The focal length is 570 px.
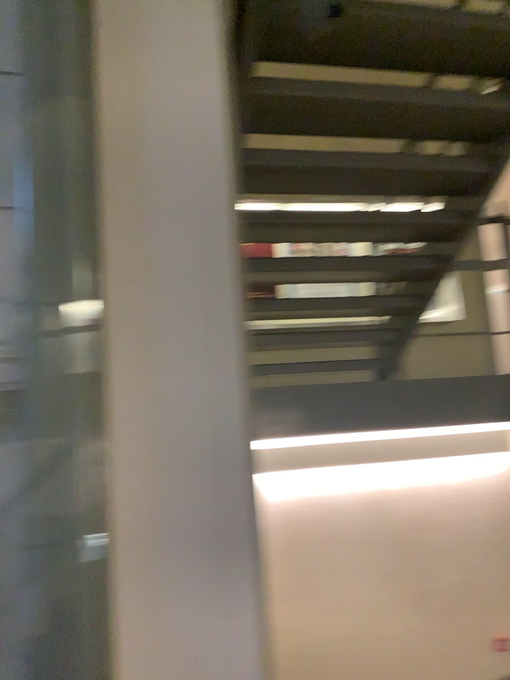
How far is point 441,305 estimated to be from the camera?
3.60 meters

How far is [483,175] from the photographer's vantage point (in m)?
2.99

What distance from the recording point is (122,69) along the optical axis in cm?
150

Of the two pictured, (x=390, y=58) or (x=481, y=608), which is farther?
(x=481, y=608)

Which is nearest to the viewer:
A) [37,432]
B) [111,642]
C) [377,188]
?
[111,642]

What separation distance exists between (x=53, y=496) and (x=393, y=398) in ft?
9.96

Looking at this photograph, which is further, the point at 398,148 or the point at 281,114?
the point at 398,148

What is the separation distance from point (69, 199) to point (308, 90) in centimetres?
135

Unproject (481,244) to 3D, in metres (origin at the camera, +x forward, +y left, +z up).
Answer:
(4.23, -1.70, 0.66)

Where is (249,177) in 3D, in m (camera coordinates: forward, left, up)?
(2.68, 0.02, 0.73)

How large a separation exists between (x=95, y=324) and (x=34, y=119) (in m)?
0.59

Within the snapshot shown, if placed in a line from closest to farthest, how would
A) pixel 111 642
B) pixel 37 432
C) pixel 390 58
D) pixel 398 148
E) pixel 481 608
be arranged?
pixel 111 642 < pixel 37 432 < pixel 390 58 < pixel 398 148 < pixel 481 608

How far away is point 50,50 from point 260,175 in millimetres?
1292

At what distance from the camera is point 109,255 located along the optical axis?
4.55 feet

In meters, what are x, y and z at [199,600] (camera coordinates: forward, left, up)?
(1.39, 0.13, -0.66)

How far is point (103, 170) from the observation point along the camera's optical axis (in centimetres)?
141

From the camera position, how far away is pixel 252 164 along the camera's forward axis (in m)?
2.61

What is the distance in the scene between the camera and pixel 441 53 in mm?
2371

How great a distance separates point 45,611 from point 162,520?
32cm

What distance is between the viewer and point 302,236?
120 inches

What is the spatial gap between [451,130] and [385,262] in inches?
31.2

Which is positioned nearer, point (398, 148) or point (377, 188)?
point (398, 148)

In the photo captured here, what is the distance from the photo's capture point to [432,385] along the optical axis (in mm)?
4230
